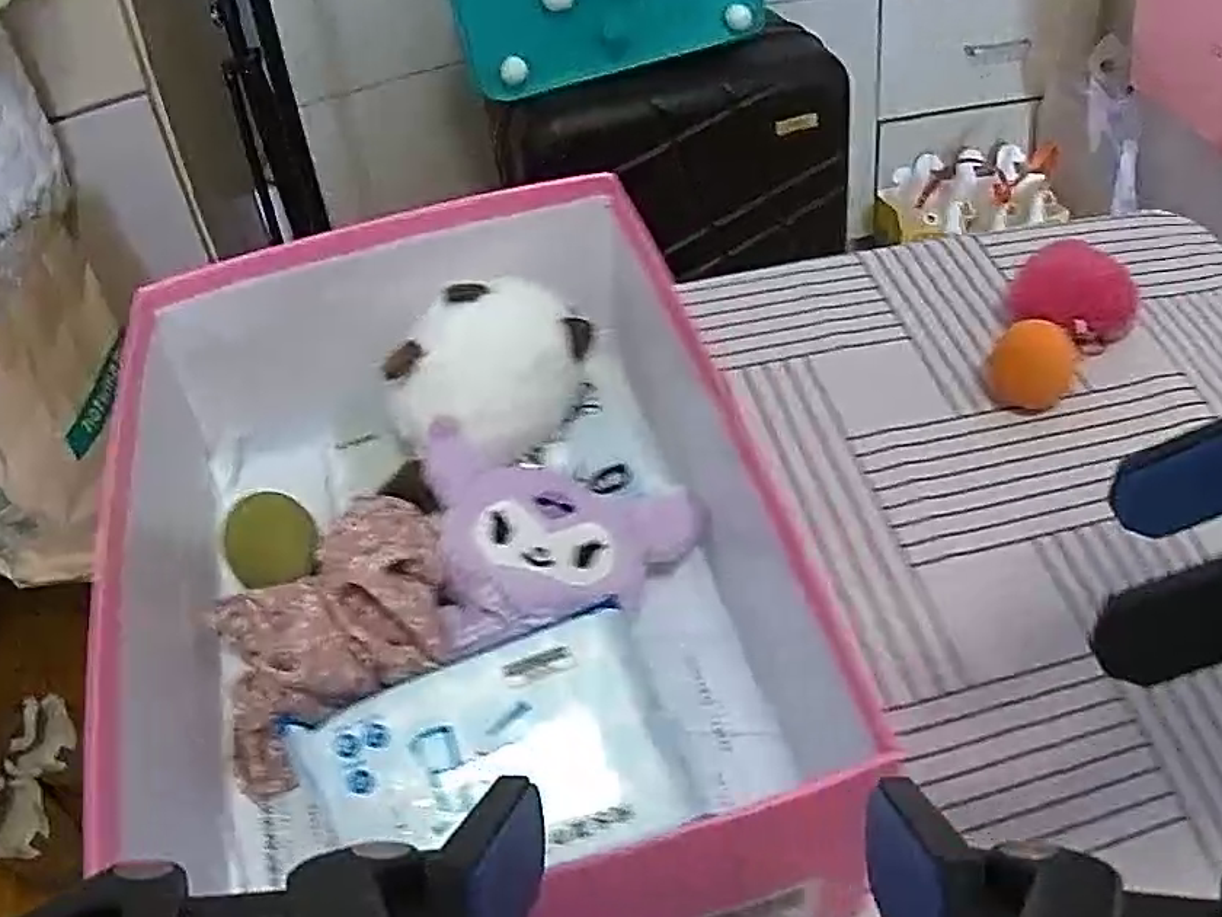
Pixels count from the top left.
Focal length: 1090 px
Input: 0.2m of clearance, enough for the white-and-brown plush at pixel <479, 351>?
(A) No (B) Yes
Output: B
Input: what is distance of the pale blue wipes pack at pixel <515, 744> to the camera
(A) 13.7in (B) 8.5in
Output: A
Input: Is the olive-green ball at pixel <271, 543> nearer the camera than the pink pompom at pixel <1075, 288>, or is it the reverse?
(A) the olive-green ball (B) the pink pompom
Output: A
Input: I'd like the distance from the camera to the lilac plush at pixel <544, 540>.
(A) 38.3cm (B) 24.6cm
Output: A
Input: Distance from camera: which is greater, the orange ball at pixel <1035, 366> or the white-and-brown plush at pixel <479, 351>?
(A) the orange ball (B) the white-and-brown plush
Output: A
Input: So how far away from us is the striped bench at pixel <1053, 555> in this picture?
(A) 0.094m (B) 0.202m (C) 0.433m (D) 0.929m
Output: C
